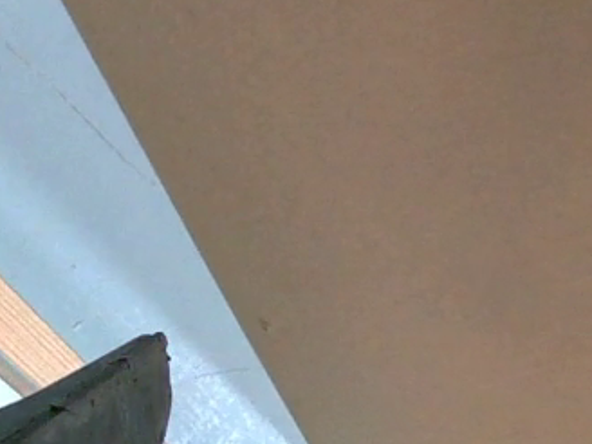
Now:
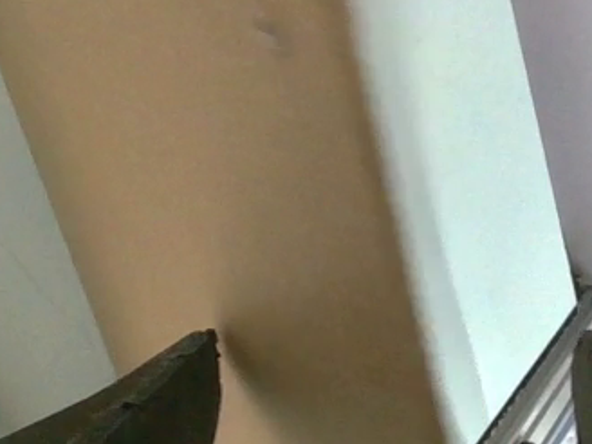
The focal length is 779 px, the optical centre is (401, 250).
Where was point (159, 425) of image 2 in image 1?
on the gripper
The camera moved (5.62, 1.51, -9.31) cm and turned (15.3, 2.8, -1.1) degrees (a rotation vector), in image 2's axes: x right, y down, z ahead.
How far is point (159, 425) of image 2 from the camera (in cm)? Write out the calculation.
In image 1: it moves with the camera, so can't triangulate
Estimated depth: about 11.2 cm
